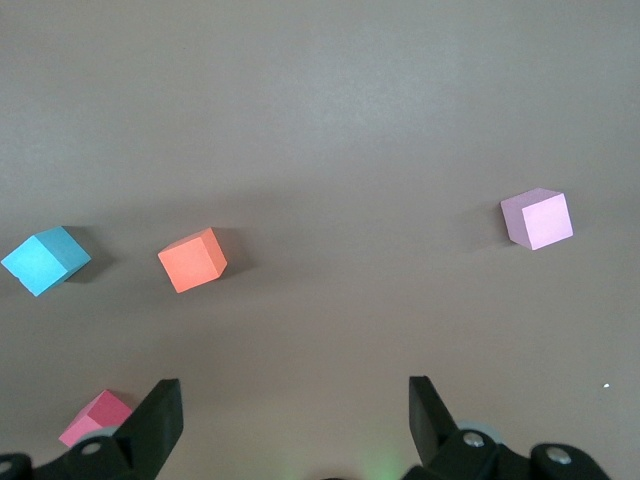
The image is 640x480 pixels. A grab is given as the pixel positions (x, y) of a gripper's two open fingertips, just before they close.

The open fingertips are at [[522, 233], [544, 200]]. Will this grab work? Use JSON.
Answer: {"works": false, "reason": "too_narrow"}

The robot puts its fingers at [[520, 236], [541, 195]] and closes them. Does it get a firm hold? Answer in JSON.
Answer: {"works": false, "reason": "too_narrow"}

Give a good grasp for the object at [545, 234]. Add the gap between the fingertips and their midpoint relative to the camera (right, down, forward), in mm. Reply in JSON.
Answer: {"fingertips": [[518, 246], [548, 187]], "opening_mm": 90, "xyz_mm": [294, -34, 536]}

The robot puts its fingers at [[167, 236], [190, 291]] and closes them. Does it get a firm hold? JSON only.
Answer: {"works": true}

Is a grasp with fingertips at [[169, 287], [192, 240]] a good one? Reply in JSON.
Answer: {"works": false, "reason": "finger_hits_object"}

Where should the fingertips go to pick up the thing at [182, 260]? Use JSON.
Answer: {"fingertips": [[178, 231], [208, 286]]}

